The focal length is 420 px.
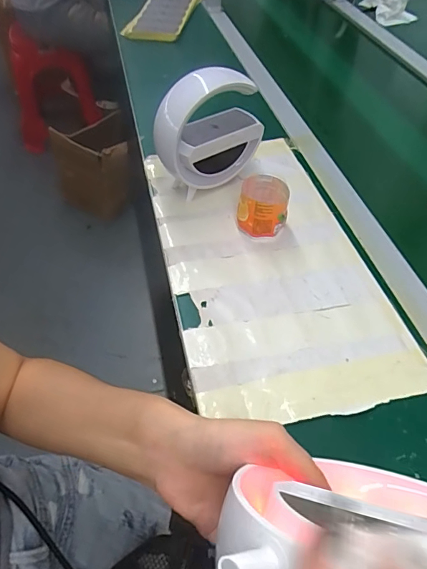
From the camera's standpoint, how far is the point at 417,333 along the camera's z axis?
47.0 centimetres

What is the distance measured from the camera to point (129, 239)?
4.789 ft

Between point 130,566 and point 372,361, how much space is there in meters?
0.32

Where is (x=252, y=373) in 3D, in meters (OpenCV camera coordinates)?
(0.038, 0.088, 0.430)

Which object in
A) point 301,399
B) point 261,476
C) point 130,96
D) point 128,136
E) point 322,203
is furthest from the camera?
point 128,136

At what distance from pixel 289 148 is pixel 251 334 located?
35.3 cm

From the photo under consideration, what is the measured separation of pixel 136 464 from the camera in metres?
0.29

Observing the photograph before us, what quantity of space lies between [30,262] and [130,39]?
3.023ft

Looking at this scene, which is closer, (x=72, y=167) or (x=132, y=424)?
(x=132, y=424)

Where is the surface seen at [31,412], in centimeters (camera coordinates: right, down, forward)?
(-15.5, 10.9, 36.4)

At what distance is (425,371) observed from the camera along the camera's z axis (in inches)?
17.37

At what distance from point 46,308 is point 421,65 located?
52.07 inches

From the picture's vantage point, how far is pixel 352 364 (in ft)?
1.45

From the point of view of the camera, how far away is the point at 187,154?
0.52m

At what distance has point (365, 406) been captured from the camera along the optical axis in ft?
1.35

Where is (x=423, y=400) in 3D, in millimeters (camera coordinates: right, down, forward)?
(197, 108, 421)

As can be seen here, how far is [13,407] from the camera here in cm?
37.1

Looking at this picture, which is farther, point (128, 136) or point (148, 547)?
point (128, 136)

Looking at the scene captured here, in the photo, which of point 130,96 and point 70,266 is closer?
point 130,96

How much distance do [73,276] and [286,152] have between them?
3.507ft

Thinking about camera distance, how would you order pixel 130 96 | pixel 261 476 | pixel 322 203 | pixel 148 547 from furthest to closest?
pixel 130 96 > pixel 322 203 > pixel 148 547 > pixel 261 476

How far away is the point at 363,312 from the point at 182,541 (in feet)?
1.00

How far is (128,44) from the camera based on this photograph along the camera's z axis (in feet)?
3.12
